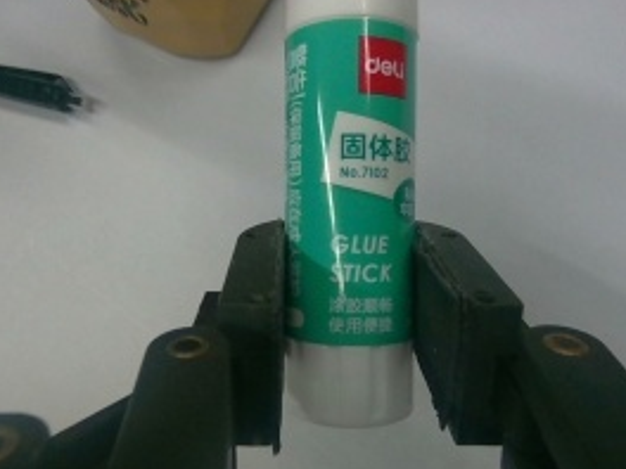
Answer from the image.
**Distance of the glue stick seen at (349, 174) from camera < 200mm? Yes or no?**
yes

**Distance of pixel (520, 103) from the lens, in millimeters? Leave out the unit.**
168

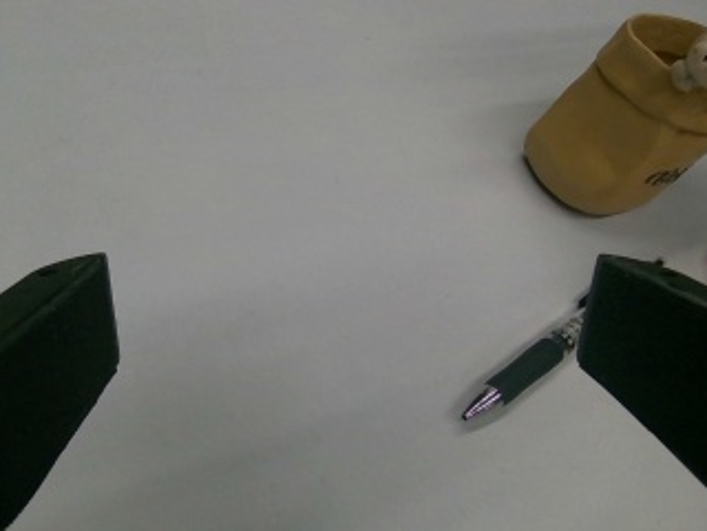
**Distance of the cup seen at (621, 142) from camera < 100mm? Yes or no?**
no

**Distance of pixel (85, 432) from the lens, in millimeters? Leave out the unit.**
144

